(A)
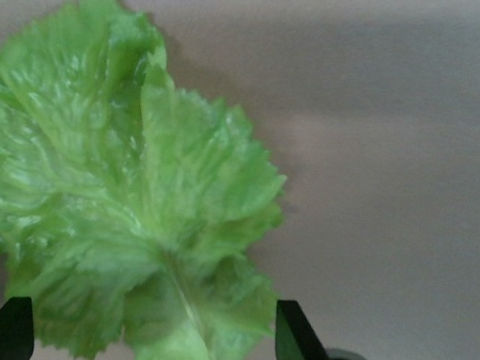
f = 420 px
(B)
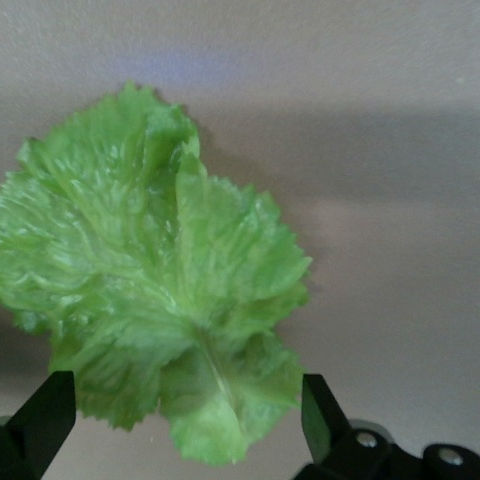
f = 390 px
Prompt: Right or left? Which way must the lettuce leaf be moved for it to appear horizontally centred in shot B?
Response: right

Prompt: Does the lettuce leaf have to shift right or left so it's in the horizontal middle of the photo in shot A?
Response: right

